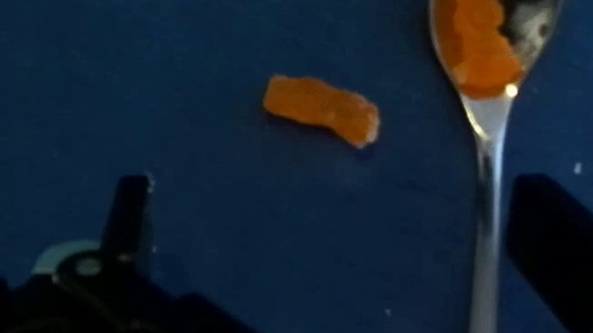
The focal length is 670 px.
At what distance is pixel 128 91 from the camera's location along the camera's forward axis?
18.6cm

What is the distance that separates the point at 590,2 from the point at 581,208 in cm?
6.7

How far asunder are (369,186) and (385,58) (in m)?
0.036

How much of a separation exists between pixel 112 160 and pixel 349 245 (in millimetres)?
72

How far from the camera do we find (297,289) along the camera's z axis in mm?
195

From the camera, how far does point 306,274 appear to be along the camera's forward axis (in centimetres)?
19.5

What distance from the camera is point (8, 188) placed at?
0.191m

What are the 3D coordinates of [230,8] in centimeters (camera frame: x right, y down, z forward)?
(-1.8, -4.4, 18.3)

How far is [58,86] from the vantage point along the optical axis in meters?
0.186

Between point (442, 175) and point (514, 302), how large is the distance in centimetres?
4.0

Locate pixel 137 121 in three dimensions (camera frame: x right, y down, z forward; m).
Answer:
(-0.046, -0.013, 0.188)

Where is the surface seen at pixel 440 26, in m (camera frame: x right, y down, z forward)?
(0.038, -0.037, 0.181)

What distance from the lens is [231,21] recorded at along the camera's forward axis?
0.184 m

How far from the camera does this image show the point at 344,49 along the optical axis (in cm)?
18.5

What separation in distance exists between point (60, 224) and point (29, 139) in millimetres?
27

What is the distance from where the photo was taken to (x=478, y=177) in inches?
7.52

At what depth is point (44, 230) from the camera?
0.632 ft

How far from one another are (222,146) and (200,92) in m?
0.017
